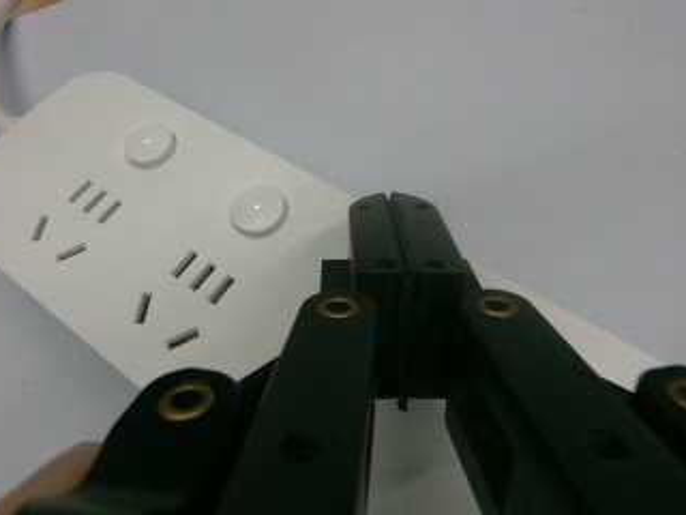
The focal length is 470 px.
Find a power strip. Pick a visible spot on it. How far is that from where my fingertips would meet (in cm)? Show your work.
Where the fingertips would meet: pixel (398, 284), depth ≈ 11.2 cm
Power strip: pixel (39, 181), depth ≈ 13.2 cm
Forward = object depth - fingertip depth = 13.2 - 11.2 = 2.0 cm
Right of the fingertips ≈ -10.1 cm
Down from the fingertips ≈ -2.8 cm
Distance = √(forward² + right² + down²) = √(2.0² + (-10.1)² + (-2.8)²) = 10.7 cm
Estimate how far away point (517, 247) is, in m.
0.143
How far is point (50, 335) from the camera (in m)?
0.145
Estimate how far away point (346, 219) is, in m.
0.117
